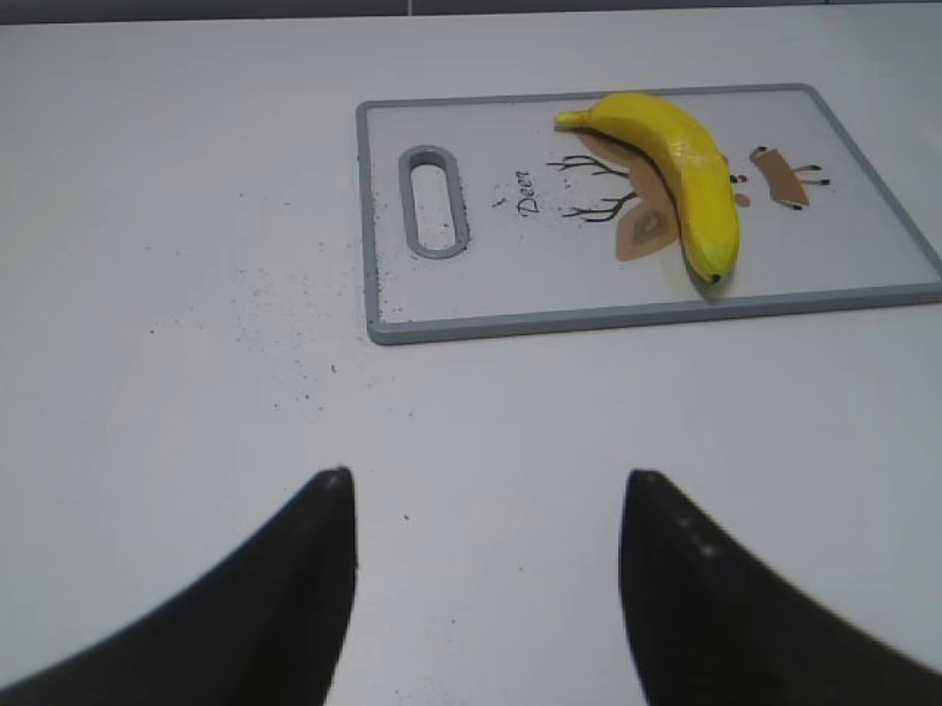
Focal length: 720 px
<question>What is the banana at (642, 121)'s position relative to the fingertips, in the tool frame? Report lengths in centimetres. No need to be exact. Use signs: + is right and down and forward.</question>
<answer>+11, -3, +42</answer>
<question>What's the remaining forward stroke to the cutting board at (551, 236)? Report lengths in centimetres. No need to be exact.</question>
<answer>36</answer>
<question>What lateral correction lines the TCP up with the cutting board? Report lengths in centimetres. No need to be exact. Count right as positive.</question>
<answer>+5</answer>
